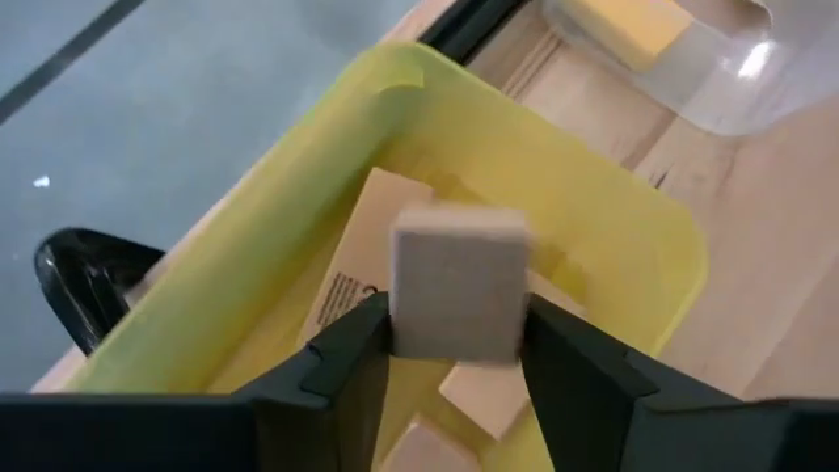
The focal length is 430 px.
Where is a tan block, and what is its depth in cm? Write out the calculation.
Pixel: (458, 291)
Endpoints: (391, 278), (527, 288)
Span in pixels = √((527 - 391)² + (288 - 278)²) = 136 px
Actual span ≈ 2.9 cm
Distance = focal length × actual span / span in pixels = 430 × 2.9 / 136 = 9.2 cm
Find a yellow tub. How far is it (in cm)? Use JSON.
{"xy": [597, 197], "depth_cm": 14.1}
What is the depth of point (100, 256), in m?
0.175
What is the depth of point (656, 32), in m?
0.187
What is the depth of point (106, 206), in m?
1.165
